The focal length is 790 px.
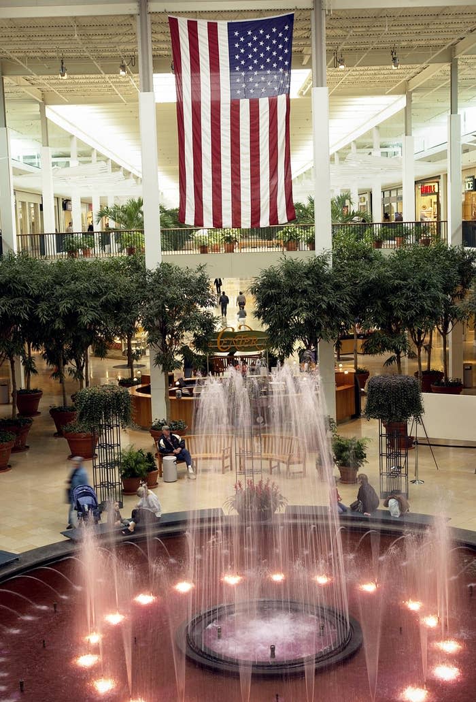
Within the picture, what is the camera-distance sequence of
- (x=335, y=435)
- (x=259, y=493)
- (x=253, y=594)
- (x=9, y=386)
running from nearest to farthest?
(x=253, y=594)
(x=259, y=493)
(x=335, y=435)
(x=9, y=386)

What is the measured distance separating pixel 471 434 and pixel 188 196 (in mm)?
7764

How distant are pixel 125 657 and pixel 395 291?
1224 centimetres

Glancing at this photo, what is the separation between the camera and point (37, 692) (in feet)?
24.3

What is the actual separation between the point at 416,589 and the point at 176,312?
31.0 feet

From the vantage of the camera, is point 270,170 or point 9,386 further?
point 9,386

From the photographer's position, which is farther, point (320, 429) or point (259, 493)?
point (320, 429)

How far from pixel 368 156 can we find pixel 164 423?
52.2 feet

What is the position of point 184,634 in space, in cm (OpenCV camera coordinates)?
(-57, 300, 839)

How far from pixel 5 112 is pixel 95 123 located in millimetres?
11537

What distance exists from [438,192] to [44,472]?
28.8 m

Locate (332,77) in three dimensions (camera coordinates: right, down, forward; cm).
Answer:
(300, -870, 2527)

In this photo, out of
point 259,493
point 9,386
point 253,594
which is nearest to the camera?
point 253,594

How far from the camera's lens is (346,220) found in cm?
2953

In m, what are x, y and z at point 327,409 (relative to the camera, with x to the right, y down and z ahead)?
(2.15, 1.41, 19.06)

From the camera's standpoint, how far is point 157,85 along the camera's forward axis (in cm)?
2605

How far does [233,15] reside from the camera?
65.0 feet

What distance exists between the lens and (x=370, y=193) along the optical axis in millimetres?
53594

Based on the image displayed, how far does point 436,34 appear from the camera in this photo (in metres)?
21.2

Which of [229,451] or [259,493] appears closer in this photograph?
[259,493]

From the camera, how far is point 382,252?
2250 centimetres

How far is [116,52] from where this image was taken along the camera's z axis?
22.1 m

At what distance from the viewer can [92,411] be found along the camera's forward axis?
1297cm
